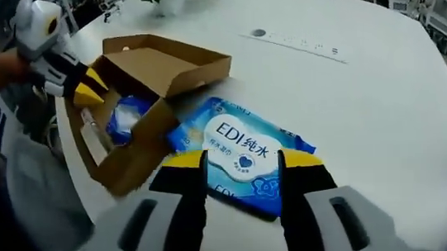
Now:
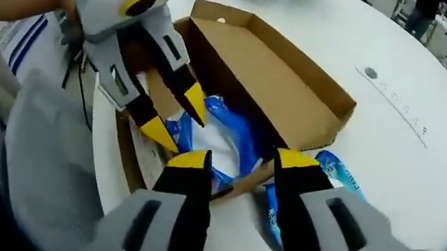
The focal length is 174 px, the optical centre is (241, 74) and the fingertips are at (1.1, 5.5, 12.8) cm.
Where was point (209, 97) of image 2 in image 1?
[124, 98]
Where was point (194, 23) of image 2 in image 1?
[106, 57]
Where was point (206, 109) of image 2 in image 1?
[121, 104]
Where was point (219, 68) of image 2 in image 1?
[127, 78]
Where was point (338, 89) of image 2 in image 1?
[210, 53]
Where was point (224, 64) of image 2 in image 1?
[127, 74]
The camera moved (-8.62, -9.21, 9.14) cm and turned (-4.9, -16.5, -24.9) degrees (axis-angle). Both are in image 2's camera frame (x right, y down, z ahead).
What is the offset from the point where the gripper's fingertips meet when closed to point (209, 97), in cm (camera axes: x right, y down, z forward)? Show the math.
Same point in image 1: (124, 98)
Lens distortion: too large to triangulate
Estimated depth ≈ 22.8 cm
Right of the camera = (x - centre x) * depth / focal length = (209 - 241) * 22.8 / 174 = -4.2 cm
Down from the camera = (y - centre y) * depth / focal length = (97 - 74) * 22.8 / 174 = 3.0 cm
Offset = (right, down, depth) - fingertips = (-4.2, 3.0, 22.8) - (1.1, 5.5, 12.8) = (-5.3, -2.5, 10.0) cm
Between the fingers? no
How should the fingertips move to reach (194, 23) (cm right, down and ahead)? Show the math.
Same point in image 1: (106, 57)
Lens distortion: too large to triangulate
Estimated depth ≈ 29.7 cm
Right of the camera ≈ -8.5 cm
Down from the camera ≈ -9.2 cm
Offset = (right, down, depth) - fingertips = (-8.5, -9.2, 29.7) - (1.1, 5.5, 12.8) = (-9.6, -14.7, 16.9) cm
Between the fingers? no
